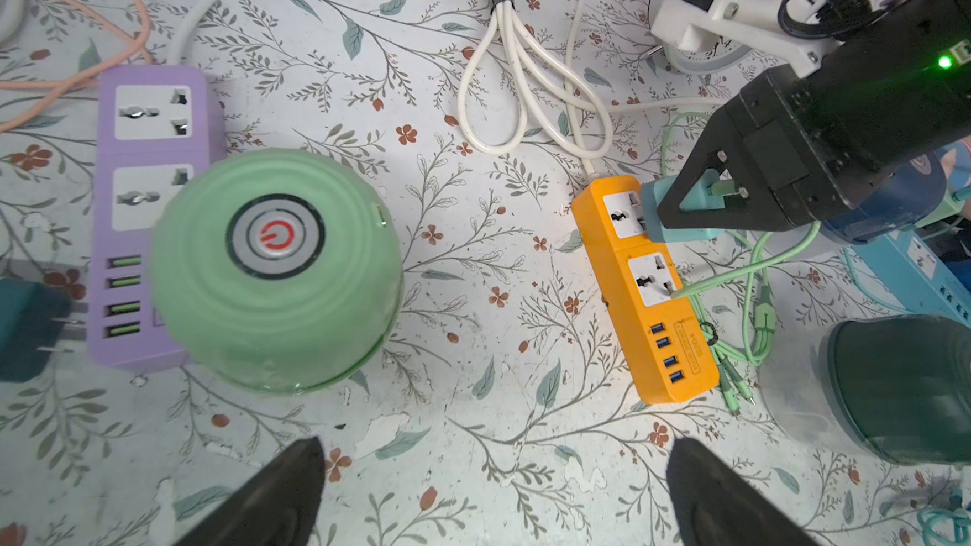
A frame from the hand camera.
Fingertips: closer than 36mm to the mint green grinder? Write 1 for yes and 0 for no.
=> 0
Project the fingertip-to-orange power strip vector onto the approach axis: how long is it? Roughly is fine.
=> Roughly 163mm
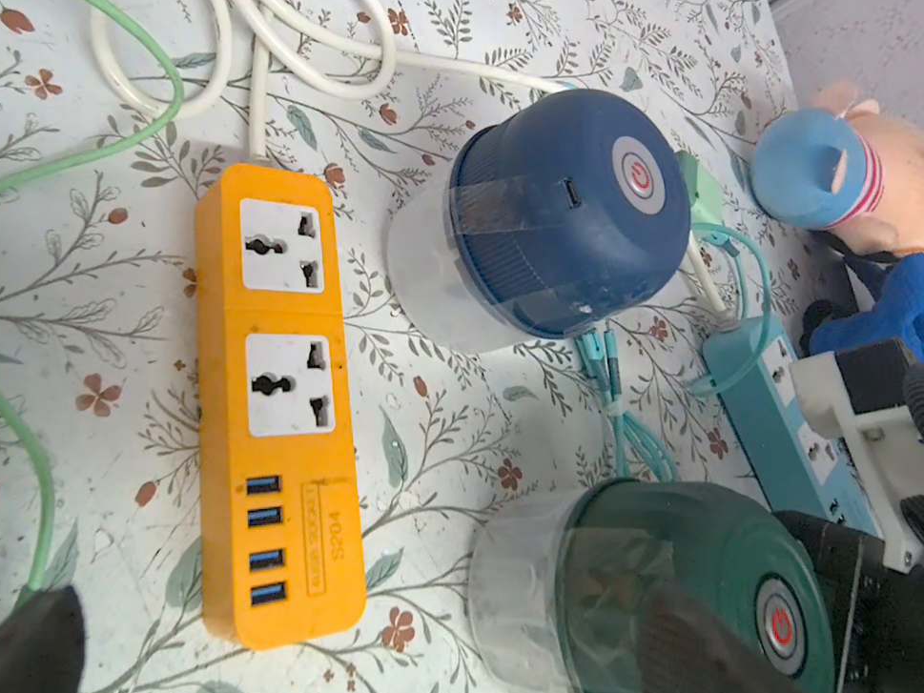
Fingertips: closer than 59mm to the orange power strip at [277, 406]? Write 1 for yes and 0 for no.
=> 0
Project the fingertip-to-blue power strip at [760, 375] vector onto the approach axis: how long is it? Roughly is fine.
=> Roughly 254mm
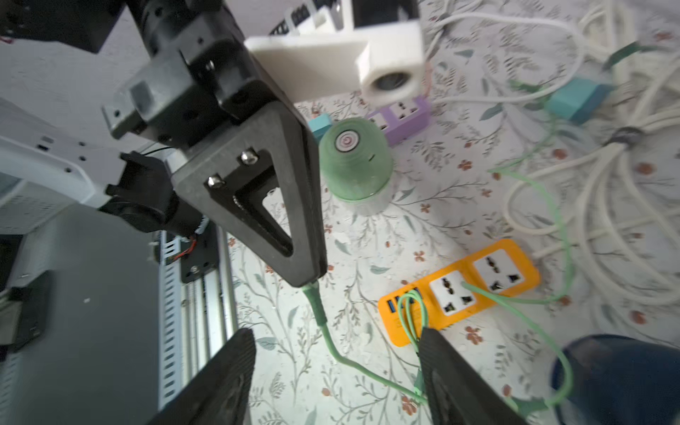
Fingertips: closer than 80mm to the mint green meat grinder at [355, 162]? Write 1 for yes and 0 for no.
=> 0
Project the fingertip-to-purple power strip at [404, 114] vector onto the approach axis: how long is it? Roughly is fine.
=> Roughly 317mm
